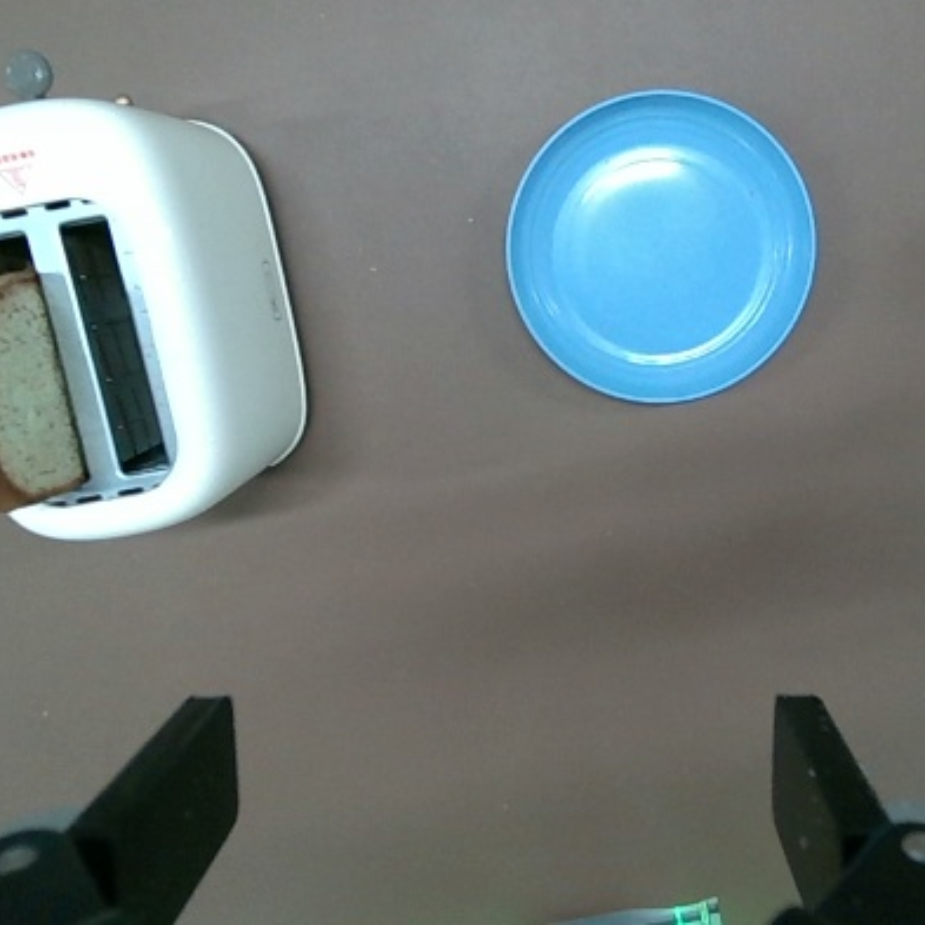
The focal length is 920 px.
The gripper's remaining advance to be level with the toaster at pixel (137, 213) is twenty-nine centimetres.
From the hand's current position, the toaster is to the left.
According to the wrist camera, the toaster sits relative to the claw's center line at eleven centimetres up.
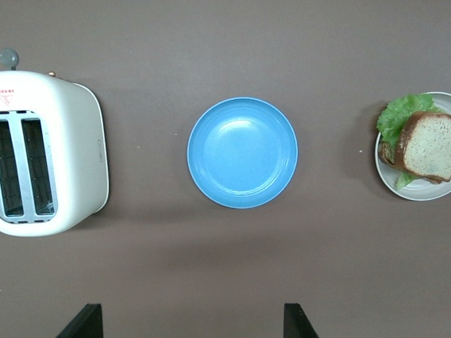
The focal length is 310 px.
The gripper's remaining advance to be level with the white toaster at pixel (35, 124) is twenty-six centimetres.
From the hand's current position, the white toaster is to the left.
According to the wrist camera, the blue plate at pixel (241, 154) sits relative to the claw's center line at ten centimetres up.
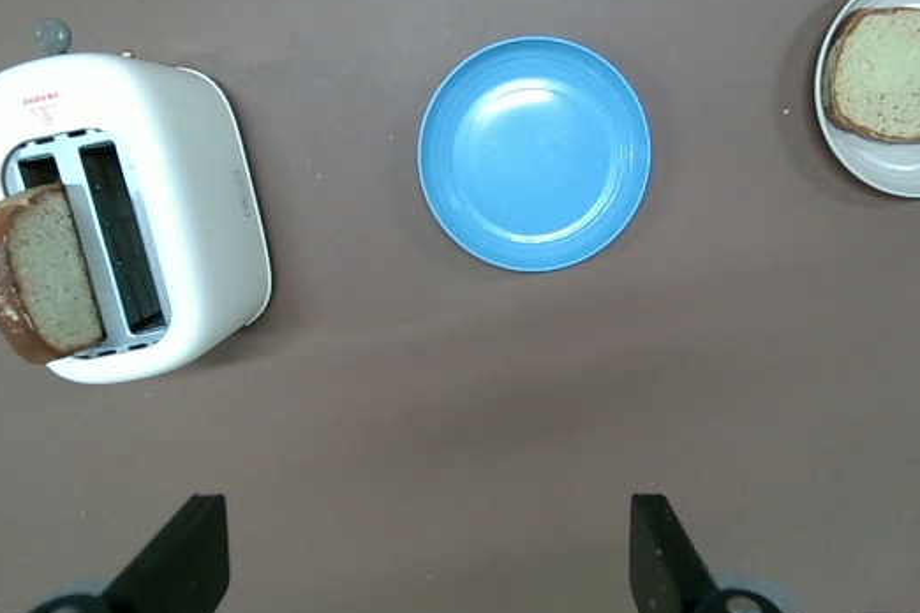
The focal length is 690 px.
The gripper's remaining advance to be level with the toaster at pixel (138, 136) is twenty-nine centimetres.
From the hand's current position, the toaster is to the left.
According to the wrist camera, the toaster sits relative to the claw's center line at eleven centimetres up.
